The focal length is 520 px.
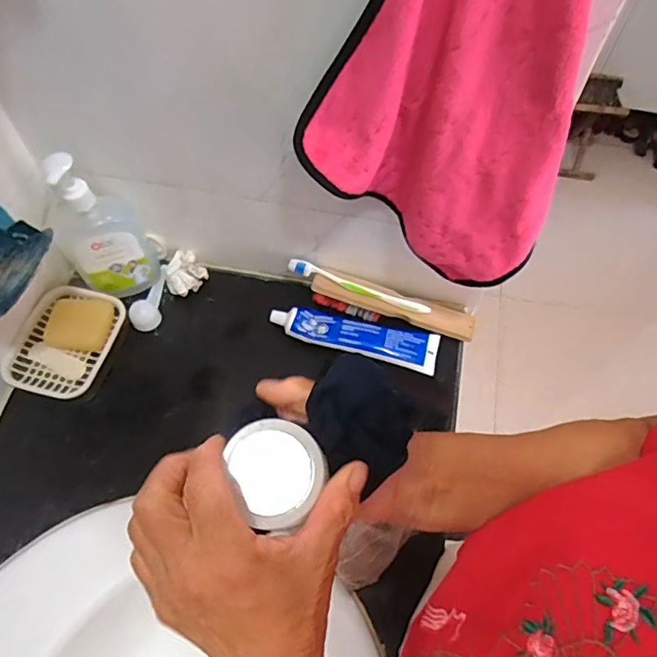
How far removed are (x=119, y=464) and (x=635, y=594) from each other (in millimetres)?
519

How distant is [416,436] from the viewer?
32.2 cm

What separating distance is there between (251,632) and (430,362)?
0.441 metres

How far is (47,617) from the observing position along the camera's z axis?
51.3 cm

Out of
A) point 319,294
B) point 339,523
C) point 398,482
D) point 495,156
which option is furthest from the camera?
point 319,294

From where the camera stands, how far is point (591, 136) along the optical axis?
2.028m

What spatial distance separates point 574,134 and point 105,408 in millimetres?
1989

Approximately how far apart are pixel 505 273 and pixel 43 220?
0.531m

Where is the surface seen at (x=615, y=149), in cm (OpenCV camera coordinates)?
(111.5, -68.8, 204.6)

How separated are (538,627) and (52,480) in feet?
1.713

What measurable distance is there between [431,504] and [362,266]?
406 mm

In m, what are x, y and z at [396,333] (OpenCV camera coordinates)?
(0.085, 0.008, 0.645)

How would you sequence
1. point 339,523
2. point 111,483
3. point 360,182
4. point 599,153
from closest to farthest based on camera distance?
1. point 339,523
2. point 360,182
3. point 111,483
4. point 599,153

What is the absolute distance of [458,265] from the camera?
1.755 ft

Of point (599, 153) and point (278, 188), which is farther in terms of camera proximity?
point (599, 153)

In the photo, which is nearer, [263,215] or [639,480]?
[639,480]

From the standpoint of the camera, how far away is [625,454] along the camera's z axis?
340 millimetres

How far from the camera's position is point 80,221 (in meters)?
0.592

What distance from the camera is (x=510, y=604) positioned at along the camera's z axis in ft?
0.914

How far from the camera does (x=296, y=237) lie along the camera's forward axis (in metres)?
0.641

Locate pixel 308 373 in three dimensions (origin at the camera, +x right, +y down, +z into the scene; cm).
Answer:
(-2.4, 5.7, 63.9)

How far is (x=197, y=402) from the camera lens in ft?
2.056

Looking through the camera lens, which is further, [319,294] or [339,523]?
[319,294]
